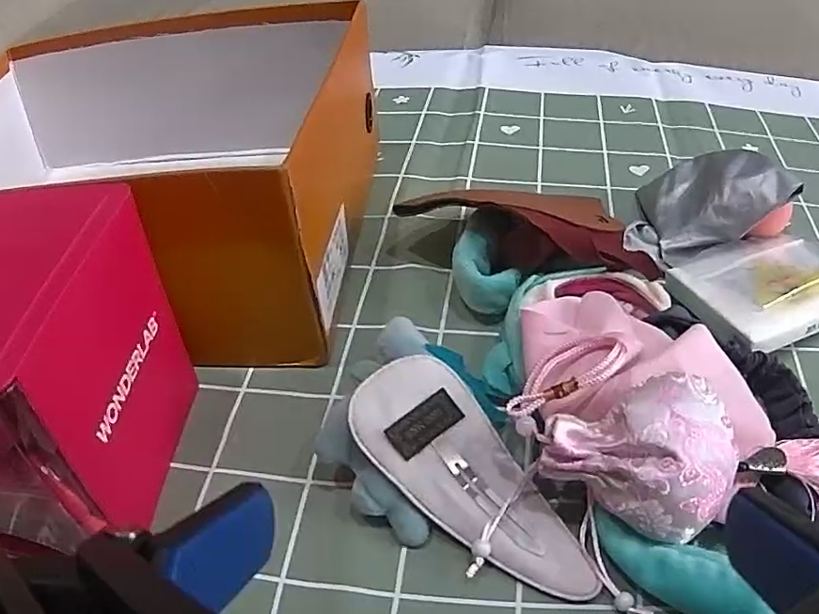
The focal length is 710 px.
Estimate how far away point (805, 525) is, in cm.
11.0
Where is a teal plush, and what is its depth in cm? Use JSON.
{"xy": [665, 575], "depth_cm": 24.1}
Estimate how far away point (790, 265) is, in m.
0.37
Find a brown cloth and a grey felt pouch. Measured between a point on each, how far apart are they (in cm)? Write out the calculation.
Brown cloth: at (543, 218), depth ~ 33.8 cm
Grey felt pouch: at (458, 481), depth ~ 27.1 cm
Offset in the image plane ~ 11.8 cm
Depth offset = 33.8 - 27.1 = 6.7 cm
Distance = sqrt(offset in the image plane**2 + depth offset**2) = sqrt(11.8**2 + 6.7**2) = 13.6 cm
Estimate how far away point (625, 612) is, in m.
0.24
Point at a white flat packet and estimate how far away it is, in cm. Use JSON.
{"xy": [768, 284], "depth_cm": 35.1}
